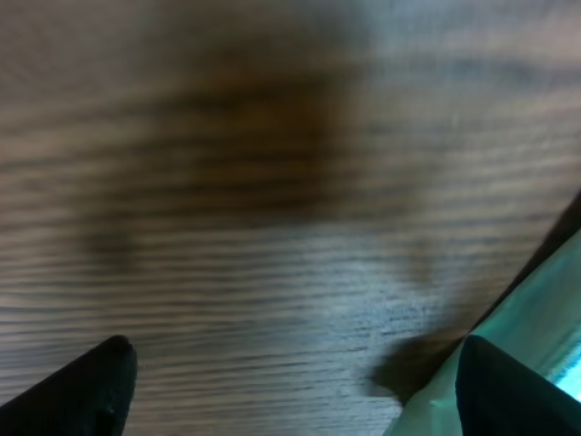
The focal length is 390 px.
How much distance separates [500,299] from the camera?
0.11 metres

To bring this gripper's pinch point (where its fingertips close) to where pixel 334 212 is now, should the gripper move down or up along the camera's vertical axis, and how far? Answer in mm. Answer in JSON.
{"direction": "up", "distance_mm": 36}

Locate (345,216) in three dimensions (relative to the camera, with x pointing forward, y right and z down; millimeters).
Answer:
(106, 15, 0)

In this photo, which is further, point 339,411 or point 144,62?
point 339,411

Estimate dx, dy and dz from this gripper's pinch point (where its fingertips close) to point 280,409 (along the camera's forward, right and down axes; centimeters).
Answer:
(3.7, -0.3, 3.1)

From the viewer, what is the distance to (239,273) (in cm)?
11.4

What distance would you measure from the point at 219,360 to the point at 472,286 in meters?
0.08

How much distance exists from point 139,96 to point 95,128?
1.5 centimetres

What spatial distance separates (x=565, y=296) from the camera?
0.10 m

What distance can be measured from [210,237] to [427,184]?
6.0 cm

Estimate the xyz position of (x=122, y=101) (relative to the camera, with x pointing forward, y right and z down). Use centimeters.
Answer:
(9.8, -4.2, -2.9)

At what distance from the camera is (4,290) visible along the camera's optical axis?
0.12 m

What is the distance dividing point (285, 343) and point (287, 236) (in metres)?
0.04

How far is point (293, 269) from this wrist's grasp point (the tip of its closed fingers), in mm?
26

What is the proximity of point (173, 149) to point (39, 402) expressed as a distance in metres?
0.06

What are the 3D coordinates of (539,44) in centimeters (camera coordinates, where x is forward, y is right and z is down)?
(8.8, 5.6, -3.9)

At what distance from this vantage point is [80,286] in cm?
11.9

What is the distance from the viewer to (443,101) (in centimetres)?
9.4

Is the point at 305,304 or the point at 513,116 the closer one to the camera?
the point at 513,116

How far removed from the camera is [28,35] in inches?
3.69

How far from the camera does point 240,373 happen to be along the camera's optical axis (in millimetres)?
128

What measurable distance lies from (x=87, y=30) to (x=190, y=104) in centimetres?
2.9

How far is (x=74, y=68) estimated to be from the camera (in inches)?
3.77

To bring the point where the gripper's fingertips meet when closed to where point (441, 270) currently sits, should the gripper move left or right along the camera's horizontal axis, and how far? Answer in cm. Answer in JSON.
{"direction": "right", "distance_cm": 4.3}
